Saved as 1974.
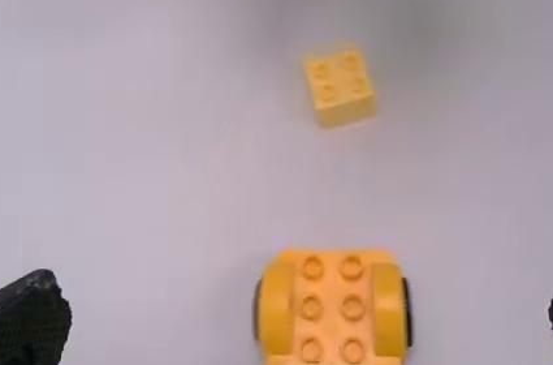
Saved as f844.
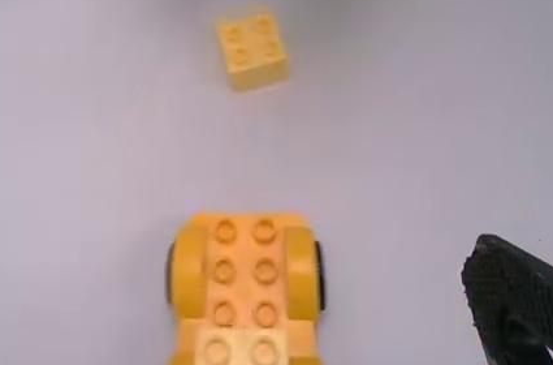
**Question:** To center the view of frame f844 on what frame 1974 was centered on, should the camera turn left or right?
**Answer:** left

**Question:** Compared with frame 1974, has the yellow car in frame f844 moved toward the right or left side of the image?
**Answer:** left

